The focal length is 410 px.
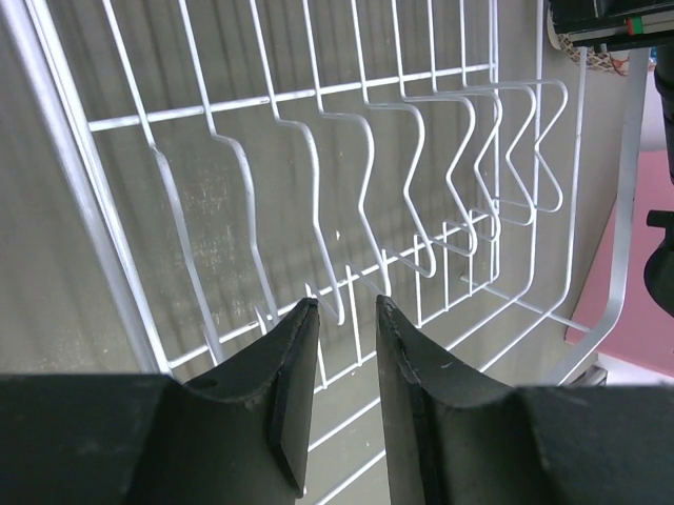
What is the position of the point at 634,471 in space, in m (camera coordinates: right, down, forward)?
(0.021, 0.016, 0.029)

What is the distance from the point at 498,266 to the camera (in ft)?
1.243

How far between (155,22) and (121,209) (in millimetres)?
83

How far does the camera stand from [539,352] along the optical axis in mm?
509

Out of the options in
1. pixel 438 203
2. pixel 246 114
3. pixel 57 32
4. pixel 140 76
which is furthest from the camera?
pixel 438 203

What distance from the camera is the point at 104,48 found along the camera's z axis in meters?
0.168

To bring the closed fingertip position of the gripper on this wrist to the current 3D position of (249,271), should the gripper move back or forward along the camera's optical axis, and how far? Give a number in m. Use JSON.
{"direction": "forward", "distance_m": 0.082}

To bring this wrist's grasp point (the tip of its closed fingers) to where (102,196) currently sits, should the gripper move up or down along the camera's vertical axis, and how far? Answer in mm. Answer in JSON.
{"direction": "up", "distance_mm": 44}

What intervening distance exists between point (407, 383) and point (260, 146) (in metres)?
0.176

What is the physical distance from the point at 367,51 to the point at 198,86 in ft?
0.358

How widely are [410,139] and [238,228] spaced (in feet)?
0.462

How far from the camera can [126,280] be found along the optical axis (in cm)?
19.2

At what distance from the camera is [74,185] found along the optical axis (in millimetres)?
171

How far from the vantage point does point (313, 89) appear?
231 millimetres

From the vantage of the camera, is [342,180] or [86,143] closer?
[86,143]

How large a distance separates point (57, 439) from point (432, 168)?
30.4 centimetres

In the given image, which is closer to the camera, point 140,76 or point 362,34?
point 140,76

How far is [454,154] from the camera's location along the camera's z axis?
0.324 metres

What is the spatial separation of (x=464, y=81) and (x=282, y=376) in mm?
294

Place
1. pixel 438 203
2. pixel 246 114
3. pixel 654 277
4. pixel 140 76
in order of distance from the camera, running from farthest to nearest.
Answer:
1. pixel 438 203
2. pixel 654 277
3. pixel 246 114
4. pixel 140 76

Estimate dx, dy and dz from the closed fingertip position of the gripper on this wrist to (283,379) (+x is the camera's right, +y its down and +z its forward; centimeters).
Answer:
(-1.2, 0.6, -6.8)

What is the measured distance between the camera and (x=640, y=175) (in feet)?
1.832

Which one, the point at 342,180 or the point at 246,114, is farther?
the point at 342,180

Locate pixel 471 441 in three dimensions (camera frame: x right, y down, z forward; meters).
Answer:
(0.013, 0.019, 0.041)

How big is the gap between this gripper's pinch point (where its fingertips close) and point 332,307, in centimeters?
12.7

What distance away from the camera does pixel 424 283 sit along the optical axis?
33.5cm

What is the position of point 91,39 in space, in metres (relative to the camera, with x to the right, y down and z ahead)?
(-0.102, -0.087, 0.164)
